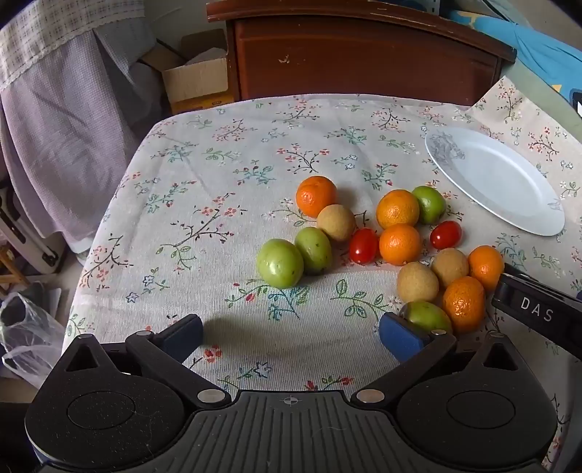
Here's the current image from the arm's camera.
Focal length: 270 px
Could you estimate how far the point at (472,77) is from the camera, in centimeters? 31.5
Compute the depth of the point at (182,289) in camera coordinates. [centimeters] 17.0
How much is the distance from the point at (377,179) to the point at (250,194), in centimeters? 12.0
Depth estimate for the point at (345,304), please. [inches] 6.5
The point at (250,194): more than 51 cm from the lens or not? nope
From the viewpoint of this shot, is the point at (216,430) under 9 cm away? yep
